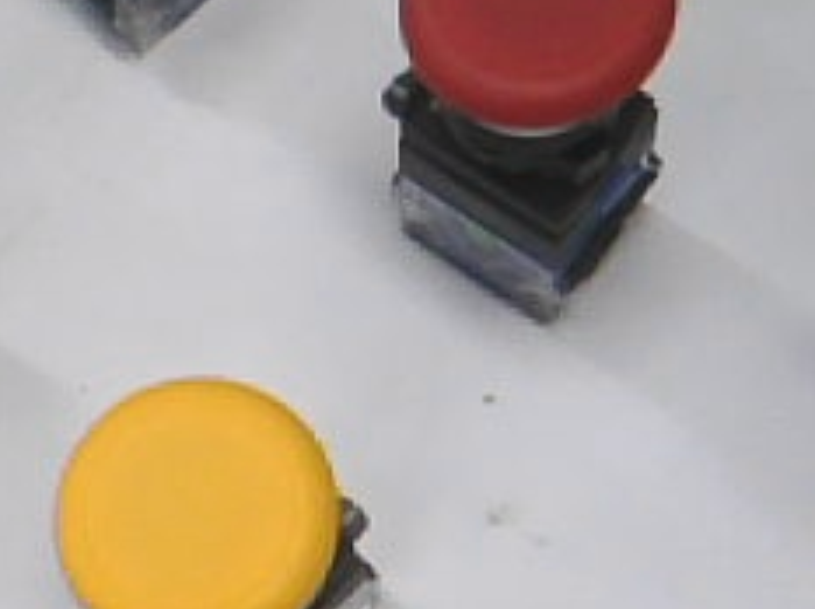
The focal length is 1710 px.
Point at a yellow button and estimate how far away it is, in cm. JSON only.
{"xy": [201, 519], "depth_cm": 22.5}
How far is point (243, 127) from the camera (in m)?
0.32
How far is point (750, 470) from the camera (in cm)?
29.2
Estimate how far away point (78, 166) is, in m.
0.32
